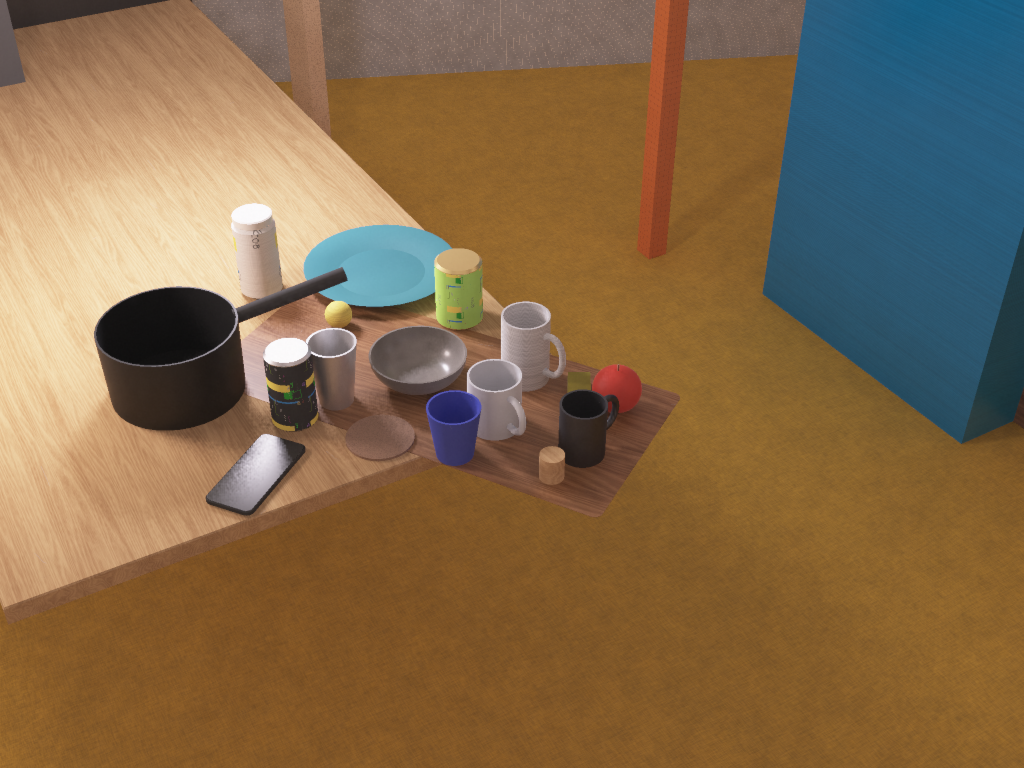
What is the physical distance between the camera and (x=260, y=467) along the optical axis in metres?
1.731

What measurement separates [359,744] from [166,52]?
1584 mm

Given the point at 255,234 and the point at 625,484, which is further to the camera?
the point at 625,484

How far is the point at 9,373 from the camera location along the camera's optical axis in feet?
6.263

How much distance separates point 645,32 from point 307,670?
2.928m

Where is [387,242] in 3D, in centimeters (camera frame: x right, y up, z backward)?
(-21.4, 24.3, -219.5)

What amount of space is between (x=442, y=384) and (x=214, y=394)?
1.057 feet

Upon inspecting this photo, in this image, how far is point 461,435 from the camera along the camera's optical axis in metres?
1.706

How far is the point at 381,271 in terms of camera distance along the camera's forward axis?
2.130 meters

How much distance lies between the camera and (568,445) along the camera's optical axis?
173.0 centimetres

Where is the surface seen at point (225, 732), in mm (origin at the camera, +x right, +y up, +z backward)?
(-512, -623, -2281)

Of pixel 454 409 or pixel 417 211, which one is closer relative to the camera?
pixel 454 409

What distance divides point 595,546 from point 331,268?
0.886 meters

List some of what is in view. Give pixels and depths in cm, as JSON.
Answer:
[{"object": "mug", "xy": [585, 426], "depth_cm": 170.0}]

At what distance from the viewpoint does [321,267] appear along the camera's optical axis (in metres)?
2.124

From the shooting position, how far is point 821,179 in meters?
3.062

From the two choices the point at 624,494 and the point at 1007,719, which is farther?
the point at 624,494

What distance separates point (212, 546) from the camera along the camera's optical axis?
65.14 inches
